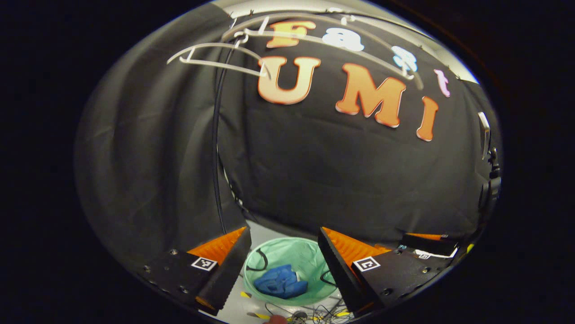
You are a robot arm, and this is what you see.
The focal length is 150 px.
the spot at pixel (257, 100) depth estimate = 0.636 meters
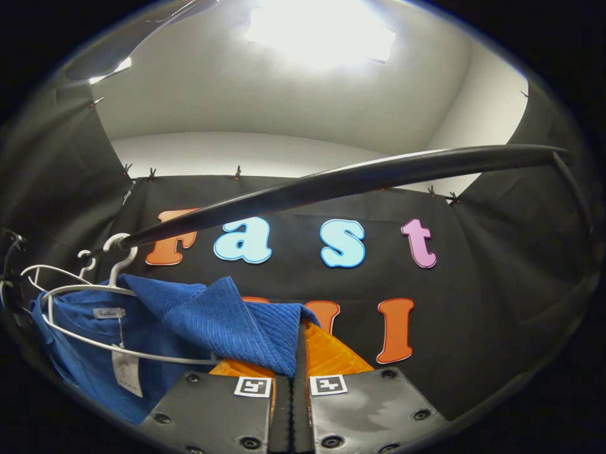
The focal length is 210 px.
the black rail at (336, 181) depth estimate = 0.123 meters
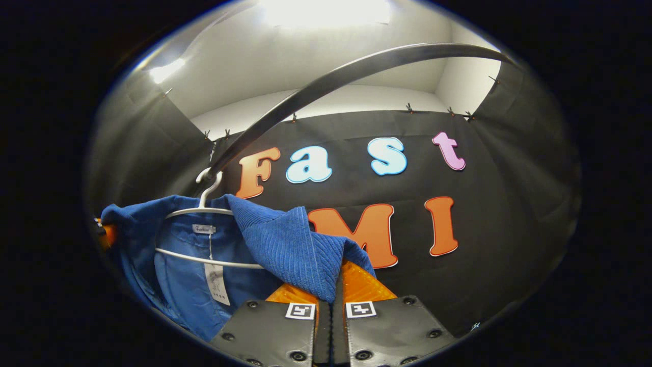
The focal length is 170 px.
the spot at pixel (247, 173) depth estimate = 0.829 meters
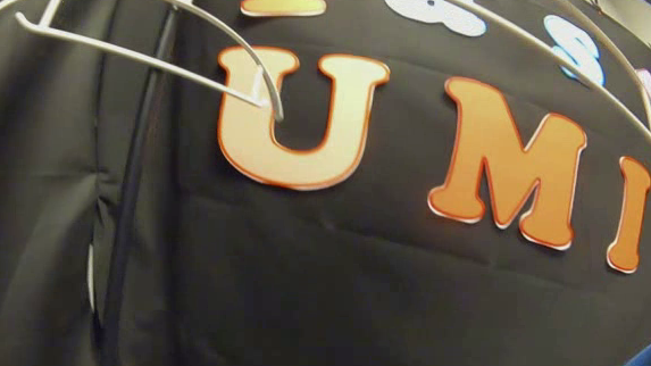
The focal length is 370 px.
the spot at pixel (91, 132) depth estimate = 0.561 meters
